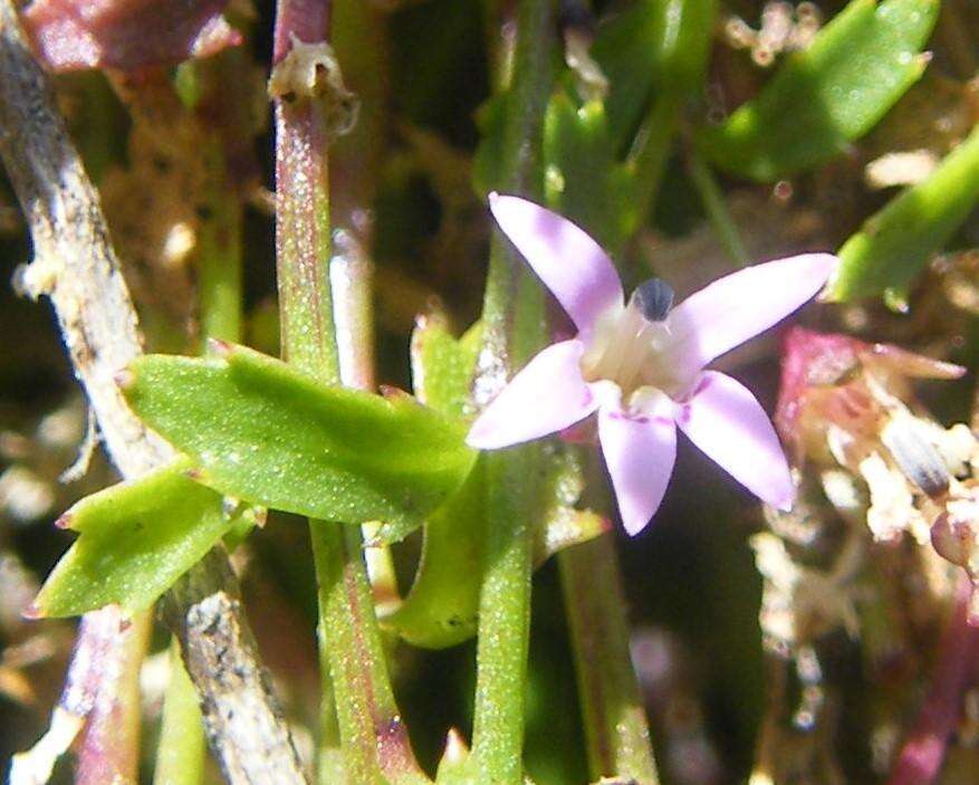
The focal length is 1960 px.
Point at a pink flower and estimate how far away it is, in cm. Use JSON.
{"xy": [645, 364], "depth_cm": 5.9}
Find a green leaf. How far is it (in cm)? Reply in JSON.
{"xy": [301, 440], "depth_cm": 5.6}
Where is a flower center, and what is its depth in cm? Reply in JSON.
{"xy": [635, 344], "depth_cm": 5.9}
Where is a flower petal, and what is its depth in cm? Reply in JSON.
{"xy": [745, 305], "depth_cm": 5.7}
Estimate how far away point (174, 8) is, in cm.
6.3
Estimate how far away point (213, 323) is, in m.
0.066
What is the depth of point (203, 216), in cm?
6.7
